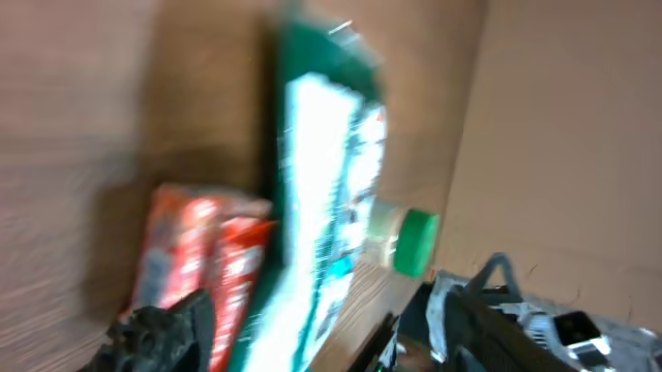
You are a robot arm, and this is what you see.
**Compared with the spot at [641, 41], is the spot at [573, 296] closer to the camera? (yes/no)**
No.

**What's the distance to the spot at [33, 71] from the camera position? A rough figure will do.**
Approx. 108mm.

**Tell me the distance from the camera to the spot at [449, 14]. A rough figure will do.**
Approx. 503mm.

**How much distance separates the camera from the spot at [122, 16]? A rough figure will do.**
Approx. 127mm.

**what is distance between the spot at [341, 349] and the spot at [641, 41]
A rough figure will do.**
Approx. 797mm.

